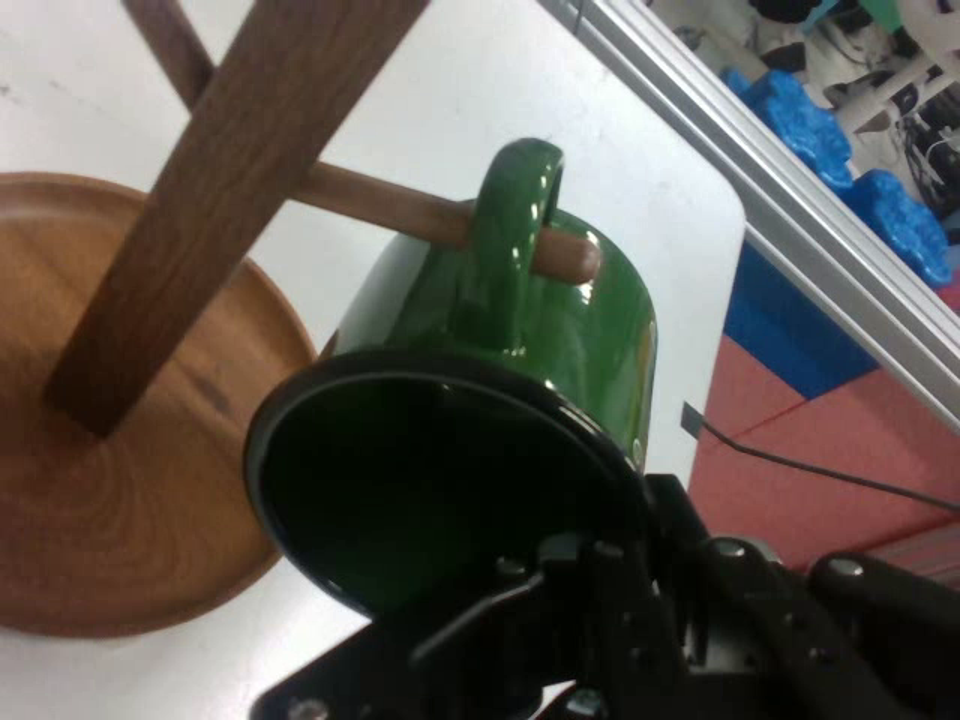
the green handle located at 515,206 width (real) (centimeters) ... 1
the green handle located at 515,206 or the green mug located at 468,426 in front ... green handle
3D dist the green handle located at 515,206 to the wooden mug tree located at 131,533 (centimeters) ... 18
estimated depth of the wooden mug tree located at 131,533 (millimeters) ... 273
